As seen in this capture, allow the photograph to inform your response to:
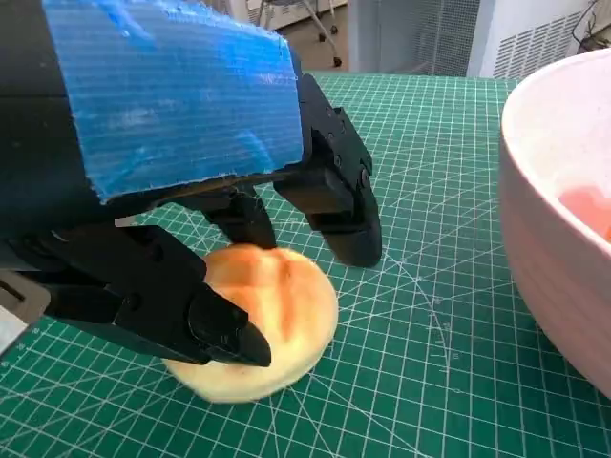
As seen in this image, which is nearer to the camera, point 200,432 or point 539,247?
point 539,247

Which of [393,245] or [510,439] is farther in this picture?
[393,245]

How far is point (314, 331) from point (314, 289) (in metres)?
0.02

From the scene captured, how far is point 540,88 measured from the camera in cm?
16.2

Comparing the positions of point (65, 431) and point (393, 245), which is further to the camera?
point (393, 245)

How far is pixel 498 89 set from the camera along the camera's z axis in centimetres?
36.0

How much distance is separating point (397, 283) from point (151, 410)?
0.13 meters

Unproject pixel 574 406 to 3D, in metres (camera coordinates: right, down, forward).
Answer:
(0.107, 0.070, 0.148)

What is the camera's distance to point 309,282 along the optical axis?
0.15 m

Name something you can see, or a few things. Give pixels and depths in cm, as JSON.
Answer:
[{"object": "bun", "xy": [278, 316], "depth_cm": 14.1}]

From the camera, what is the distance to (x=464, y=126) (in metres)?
0.32

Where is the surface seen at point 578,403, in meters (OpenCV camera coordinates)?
(0.110, 0.069, 0.149)

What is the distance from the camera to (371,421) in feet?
0.50

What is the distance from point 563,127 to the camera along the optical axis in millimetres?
182

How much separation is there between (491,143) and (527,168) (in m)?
0.21

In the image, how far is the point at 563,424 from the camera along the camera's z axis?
0.14 m

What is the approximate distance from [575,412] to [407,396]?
0.06m

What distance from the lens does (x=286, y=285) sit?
149 mm
